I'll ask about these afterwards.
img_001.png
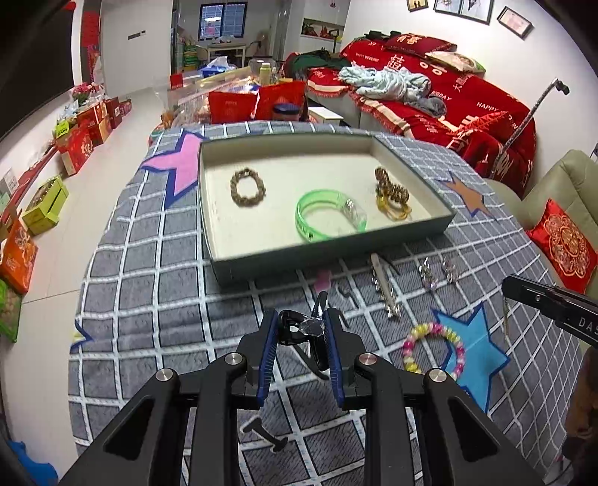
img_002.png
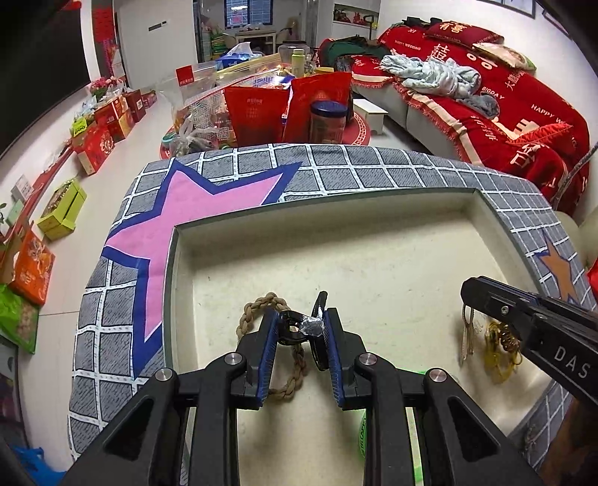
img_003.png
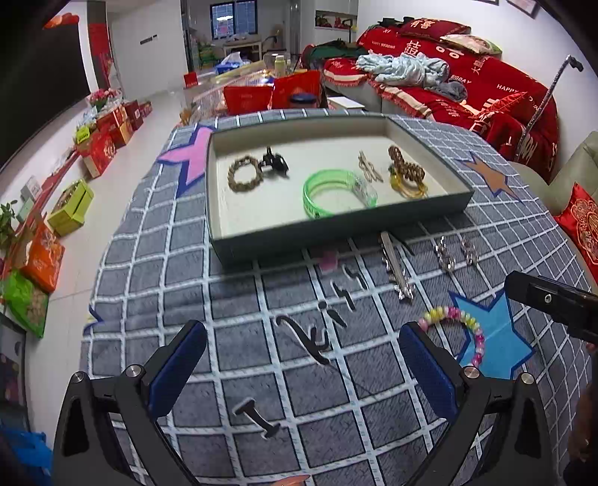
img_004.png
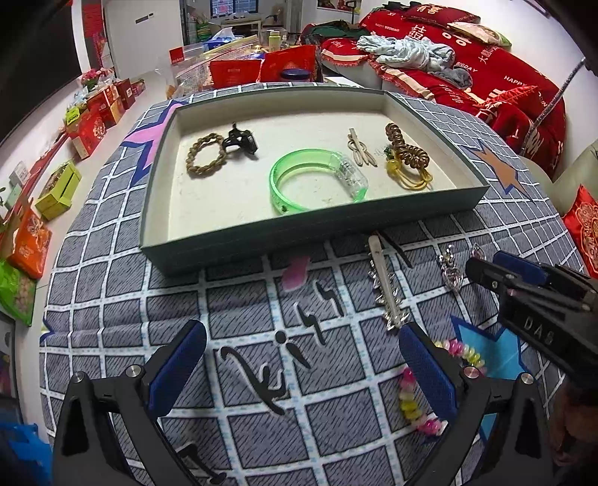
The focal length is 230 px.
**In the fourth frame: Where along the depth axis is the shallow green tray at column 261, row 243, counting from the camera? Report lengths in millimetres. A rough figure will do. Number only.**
136

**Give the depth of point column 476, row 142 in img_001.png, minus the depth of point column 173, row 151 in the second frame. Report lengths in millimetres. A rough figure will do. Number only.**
155

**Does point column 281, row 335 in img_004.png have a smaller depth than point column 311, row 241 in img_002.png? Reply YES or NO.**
YES

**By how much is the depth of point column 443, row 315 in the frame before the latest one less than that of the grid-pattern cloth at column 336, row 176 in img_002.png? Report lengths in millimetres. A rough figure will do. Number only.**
82

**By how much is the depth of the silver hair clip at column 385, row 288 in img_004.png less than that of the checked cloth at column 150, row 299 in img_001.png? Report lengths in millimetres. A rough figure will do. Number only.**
27

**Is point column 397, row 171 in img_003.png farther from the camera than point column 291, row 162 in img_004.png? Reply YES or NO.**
YES

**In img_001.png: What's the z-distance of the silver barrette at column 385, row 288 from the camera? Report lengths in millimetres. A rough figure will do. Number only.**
198

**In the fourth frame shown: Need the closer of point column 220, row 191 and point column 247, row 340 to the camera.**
point column 247, row 340

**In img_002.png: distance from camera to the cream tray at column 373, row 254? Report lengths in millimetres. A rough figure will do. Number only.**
174

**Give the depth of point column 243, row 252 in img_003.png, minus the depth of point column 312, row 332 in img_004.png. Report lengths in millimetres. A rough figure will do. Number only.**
51

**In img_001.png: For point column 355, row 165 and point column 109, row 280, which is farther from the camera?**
point column 355, row 165

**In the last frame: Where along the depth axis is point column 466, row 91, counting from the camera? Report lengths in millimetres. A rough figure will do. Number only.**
902

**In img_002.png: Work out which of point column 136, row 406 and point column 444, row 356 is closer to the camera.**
point column 136, row 406

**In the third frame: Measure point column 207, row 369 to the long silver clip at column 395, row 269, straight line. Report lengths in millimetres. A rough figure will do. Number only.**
165

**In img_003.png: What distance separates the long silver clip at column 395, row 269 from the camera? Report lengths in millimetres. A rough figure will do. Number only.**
181

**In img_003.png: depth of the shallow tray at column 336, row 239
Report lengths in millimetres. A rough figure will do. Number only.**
203

